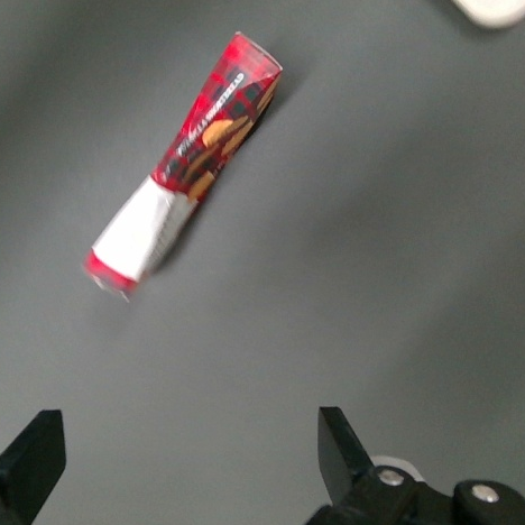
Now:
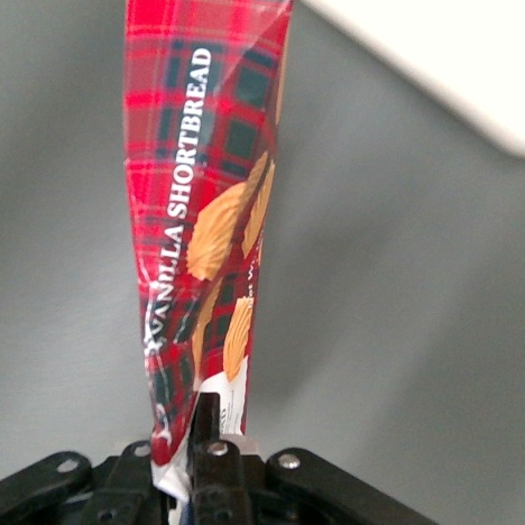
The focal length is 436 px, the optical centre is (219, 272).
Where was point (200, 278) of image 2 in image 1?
moved
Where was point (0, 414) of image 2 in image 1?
[68, 193]
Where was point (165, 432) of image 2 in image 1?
moved
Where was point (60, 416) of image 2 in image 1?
[111, 198]
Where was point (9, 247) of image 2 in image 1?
[79, 64]
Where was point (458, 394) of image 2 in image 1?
[411, 208]
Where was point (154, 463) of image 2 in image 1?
on the gripper
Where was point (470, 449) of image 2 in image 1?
[415, 251]
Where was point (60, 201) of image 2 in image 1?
[118, 29]
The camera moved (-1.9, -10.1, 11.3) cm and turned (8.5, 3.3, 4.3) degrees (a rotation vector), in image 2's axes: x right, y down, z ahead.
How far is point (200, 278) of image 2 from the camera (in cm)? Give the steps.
In image 1: it moved, so can't triangulate
Depth by eye ≈ 11.1 cm
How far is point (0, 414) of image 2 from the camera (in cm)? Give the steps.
In image 1: (68, 193)
Lens distortion: small
Corrected for the turn = (68, 193) rotated by (-8.5, -3.3, -4.3) degrees = (38, 270)
Shift in y = 270 - 414 = -144 px
Pixels from centre = 270 - 272 = -2 px
Depth = (focal length × move down - pixels from centre × move ahead) / shift = (436 × (-10.1) - (-2) × 11.3) / (-144) = (-4403.6 - (-22.6)) / (-144) = -4381 / (-144) = 30.4 cm
